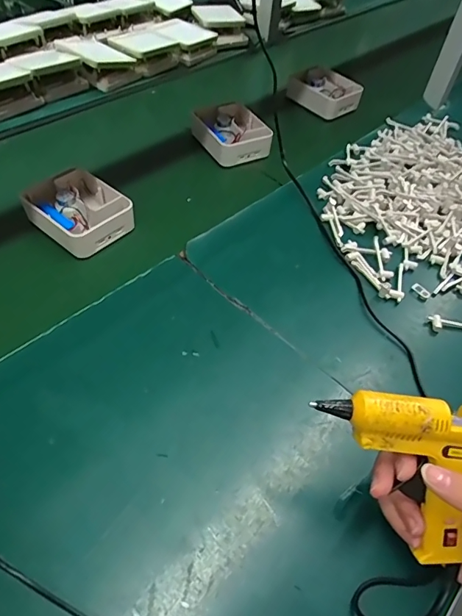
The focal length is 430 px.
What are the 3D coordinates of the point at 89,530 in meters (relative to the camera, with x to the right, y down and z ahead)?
(-0.117, 0.184, 0.356)

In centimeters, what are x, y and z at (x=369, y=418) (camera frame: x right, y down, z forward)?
(9.7, 7.8, 30.2)

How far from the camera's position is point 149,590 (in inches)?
13.06

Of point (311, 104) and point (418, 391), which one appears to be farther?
point (311, 104)

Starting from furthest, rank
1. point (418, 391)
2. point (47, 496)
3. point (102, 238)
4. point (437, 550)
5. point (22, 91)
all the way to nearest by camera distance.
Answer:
point (22, 91) → point (102, 238) → point (418, 391) → point (47, 496) → point (437, 550)

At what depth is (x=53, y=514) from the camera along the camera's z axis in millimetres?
360

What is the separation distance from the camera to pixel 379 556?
1.181 ft

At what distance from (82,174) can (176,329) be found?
0.292 metres

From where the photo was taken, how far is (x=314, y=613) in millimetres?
332

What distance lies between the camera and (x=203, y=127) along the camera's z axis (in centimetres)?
72.2

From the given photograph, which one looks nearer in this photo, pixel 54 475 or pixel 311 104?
pixel 54 475

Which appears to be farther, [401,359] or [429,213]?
[429,213]

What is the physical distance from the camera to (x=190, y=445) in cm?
40.5

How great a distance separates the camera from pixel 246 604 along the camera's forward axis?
12.99 inches

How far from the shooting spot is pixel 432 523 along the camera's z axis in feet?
1.070

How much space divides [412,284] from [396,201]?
165 millimetres

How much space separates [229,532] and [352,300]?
0.304m

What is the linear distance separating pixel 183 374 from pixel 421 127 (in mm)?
666

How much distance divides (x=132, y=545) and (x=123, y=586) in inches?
1.11

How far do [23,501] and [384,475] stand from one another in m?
0.294

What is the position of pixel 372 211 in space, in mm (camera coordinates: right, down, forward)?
(205, -140, 623)

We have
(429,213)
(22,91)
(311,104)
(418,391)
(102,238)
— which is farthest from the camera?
(311,104)

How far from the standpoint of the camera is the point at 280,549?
0.357m
